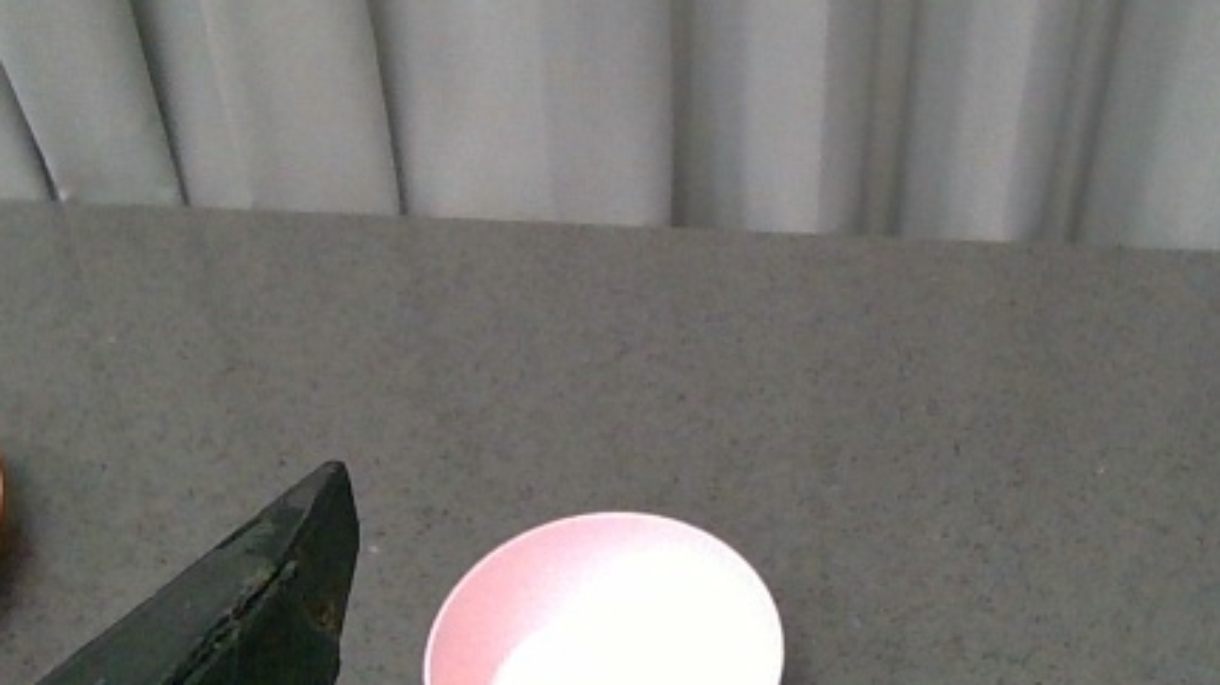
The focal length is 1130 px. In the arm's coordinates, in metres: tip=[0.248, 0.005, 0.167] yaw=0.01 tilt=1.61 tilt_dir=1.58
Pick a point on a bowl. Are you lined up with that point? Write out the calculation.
Bowl: pixel (604, 677)
Going straight down, the gripper lands: below the picture
Error right in the picture ≈ -0.051 m
Error up in the picture ≈ 0.223 m
Picture right, in the arm's axes = (cos(yaw), sin(yaw)) = (cos(0.01), sin(0.01)) = (1.000, 0.010)
Picture up, in the arm's axes = (-sin(yaw), cos(yaw)) = (-0.010, 1.000)
Move = error right · picture right + error up · picture up = -0.051 · (1.000, 0.010) + 0.223 · (-0.010, 1.000) = (-0.053, 0.222) m
Target = tip + move = (0.248, 0.005) + (-0.053, 0.222) = (0.195, 0.227) m
Length of the move = √((-0.053)² + 0.222²) = 0.228 m
Lined up (within 0.02 m)? 0.228 ≥ 0.02, so no
